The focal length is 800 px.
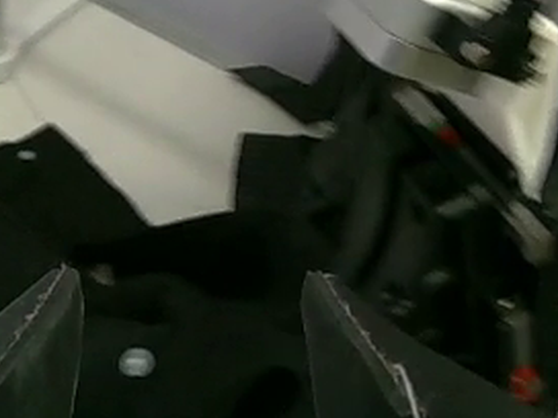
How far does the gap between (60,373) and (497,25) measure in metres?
0.139

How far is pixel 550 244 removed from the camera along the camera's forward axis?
0.230 metres

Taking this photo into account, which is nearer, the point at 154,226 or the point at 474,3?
the point at 474,3

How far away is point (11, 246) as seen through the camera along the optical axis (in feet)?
2.339

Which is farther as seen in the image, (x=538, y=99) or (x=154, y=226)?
(x=154, y=226)

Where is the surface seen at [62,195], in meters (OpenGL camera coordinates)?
(-0.215, 0.013, -0.778)

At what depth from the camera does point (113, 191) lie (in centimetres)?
79.3

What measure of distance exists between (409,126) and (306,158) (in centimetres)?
61.8

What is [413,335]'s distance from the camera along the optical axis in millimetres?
273

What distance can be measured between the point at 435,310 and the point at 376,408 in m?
0.178

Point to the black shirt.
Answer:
[144,302]

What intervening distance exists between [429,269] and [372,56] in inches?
2.84

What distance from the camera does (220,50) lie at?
1023mm

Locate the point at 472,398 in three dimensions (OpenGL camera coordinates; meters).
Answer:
(0.021, -0.020, -0.089)

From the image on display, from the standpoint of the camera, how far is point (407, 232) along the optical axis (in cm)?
26.0

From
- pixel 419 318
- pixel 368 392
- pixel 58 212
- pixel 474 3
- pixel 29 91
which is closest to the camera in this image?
pixel 368 392

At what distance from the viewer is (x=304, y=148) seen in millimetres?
887

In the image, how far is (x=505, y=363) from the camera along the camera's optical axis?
0.271 meters
